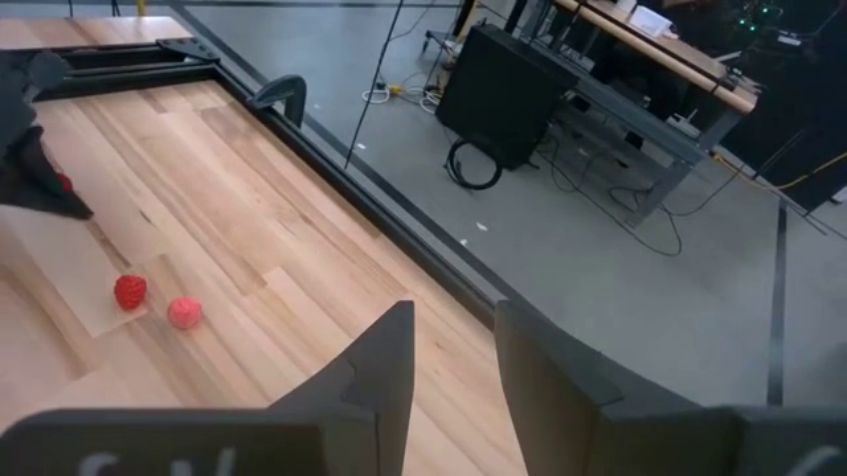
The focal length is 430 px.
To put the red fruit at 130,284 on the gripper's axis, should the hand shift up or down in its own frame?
down

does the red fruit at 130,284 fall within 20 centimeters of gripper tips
no

